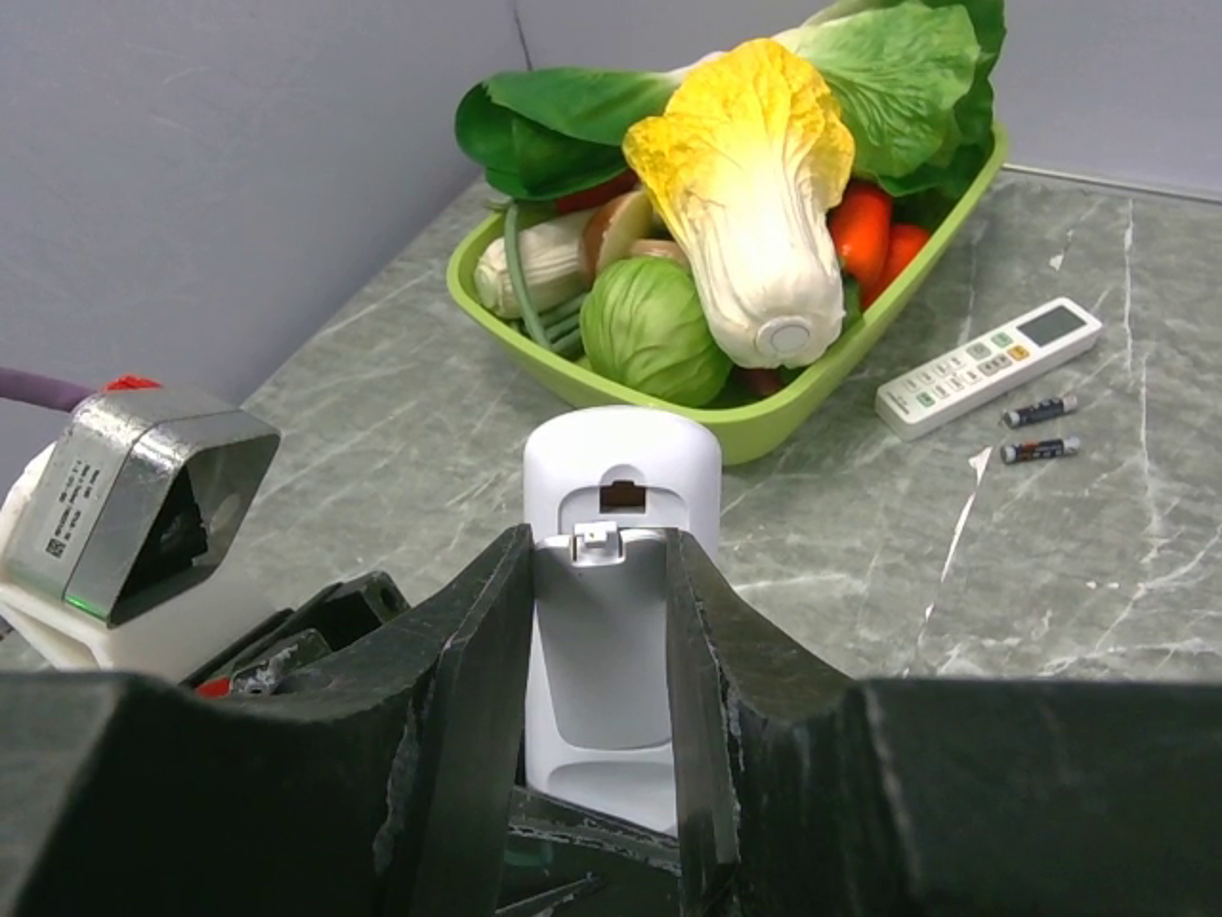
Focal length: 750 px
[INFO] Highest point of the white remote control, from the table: 2 cm.
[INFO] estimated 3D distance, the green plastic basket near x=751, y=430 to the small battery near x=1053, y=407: 20 cm.
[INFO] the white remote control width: 4 cm.
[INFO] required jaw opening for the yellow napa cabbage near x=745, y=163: 12 cm.
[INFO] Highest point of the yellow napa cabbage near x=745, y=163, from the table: 16 cm.
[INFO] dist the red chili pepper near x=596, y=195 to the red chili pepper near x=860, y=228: 18 cm.
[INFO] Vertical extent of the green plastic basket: 8 cm.
